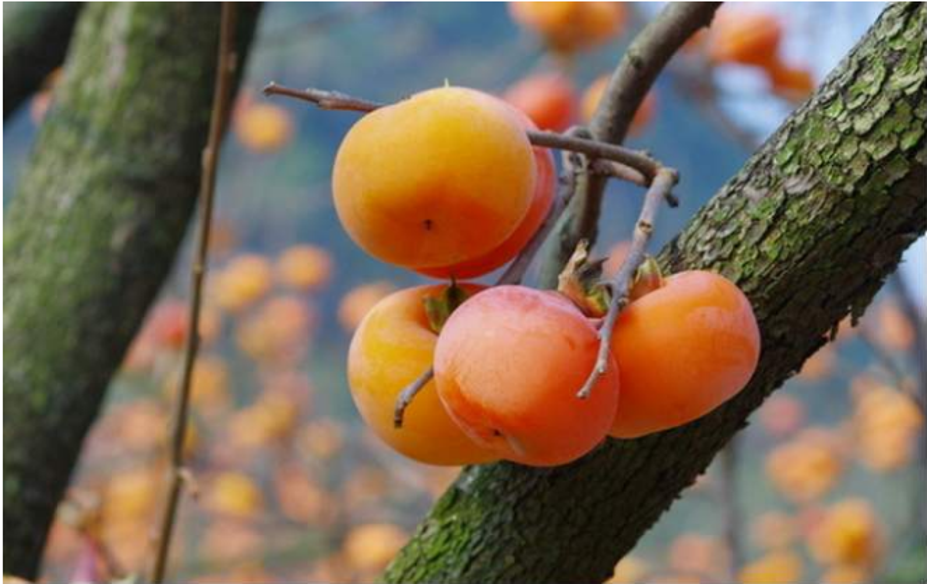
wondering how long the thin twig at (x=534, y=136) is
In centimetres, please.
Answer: 15.0 cm end to end.
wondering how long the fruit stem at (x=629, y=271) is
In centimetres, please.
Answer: 8.5 cm end to end.
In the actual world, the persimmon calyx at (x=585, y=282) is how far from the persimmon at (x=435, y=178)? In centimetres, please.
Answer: The distance is about 6.5 cm.
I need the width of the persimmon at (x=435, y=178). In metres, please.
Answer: The persimmon at (x=435, y=178): about 0.071 m.
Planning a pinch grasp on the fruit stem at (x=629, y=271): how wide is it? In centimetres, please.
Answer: About 0.5 cm.
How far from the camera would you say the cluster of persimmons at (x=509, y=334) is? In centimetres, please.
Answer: The cluster of persimmons at (x=509, y=334) sits about 62.5 cm away.
